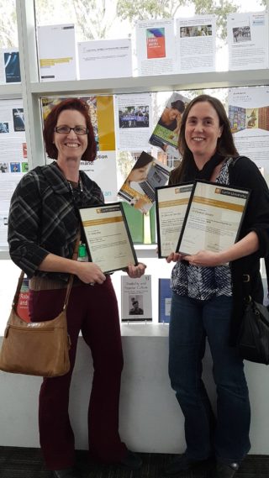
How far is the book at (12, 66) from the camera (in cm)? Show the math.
Edges: (11, 51), (13, 82)
True size ≈ 16.6 cm
Size in pixels = √((13 - 11)² + (82 - 51)²) = 31 px
Focal length ≈ 390 px
Distance = focal length · true size / size in pixels = 390 · 16.6 / 31 = 208.8 cm
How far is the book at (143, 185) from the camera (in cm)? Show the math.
Edges: (156, 160), (128, 203)
True size ≈ 26.1 cm
Size in pixels = √((156 - 128)² + (203 - 160)²) = 51 px
Distance = focal length · true size / size in pixels = 390 · 26.1 / 51 = 199.6 cm
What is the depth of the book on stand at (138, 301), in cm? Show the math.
Edges: (143, 275), (142, 321)
True size ≈ 24.3 cm
Size in pixels = √((143 - 142)² + (321 - 275)²) = 46 px
Distance = focal length · true size / size in pixels = 390 · 24.3 / 46 = 206.0 cm
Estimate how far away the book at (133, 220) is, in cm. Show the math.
Edges: (126, 202), (138, 244)
True size ≈ 23.2 cm
Size in pixels = √((138 - 126)² + (244 - 202)²) = 44 px
Distance = focal length · true size / size in pixels = 390 · 23.2 / 44 = 205.6 cm
